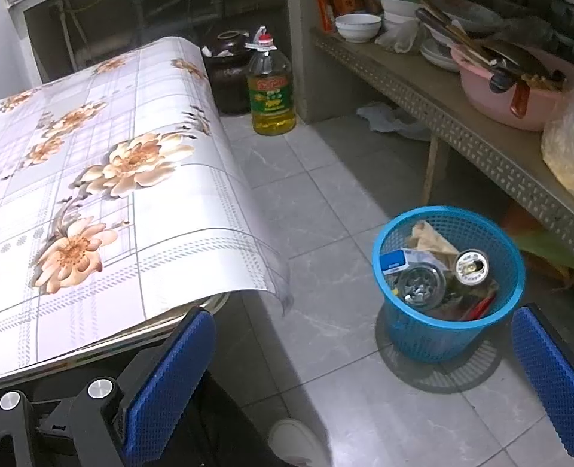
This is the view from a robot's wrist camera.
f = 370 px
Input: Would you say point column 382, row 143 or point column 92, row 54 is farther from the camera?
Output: Point column 92, row 54
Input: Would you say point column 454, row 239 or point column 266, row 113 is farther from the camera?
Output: Point column 266, row 113
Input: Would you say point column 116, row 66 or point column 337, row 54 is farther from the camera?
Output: Point column 337, row 54
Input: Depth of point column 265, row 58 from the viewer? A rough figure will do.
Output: 109 cm
